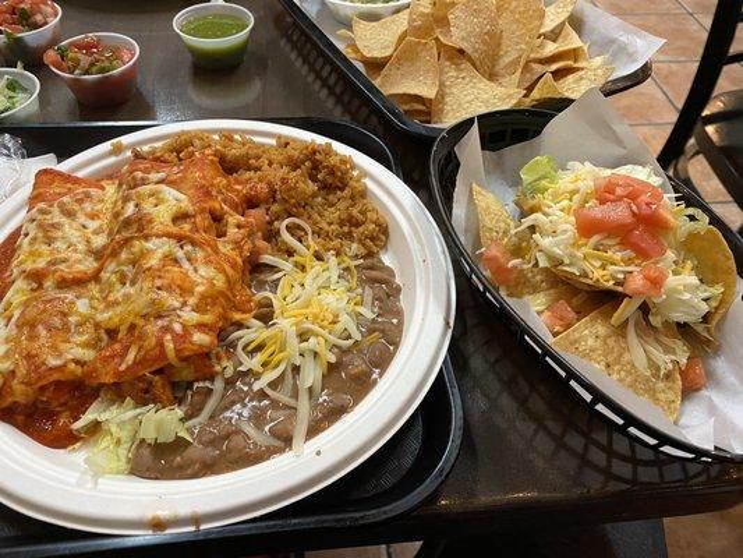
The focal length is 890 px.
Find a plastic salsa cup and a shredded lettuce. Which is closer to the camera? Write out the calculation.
Plastic salsa cup: pixel (108, 81), depth ≈ 65.1 cm
Shredded lettuce: pixel (126, 431), depth ≈ 44.8 cm
Compare the depths: 44.8 < 65.1
Closer: shredded lettuce
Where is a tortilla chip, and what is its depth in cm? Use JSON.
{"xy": [619, 359], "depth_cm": 48.9}
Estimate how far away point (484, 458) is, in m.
0.454
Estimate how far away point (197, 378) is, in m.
0.468
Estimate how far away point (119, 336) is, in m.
0.458
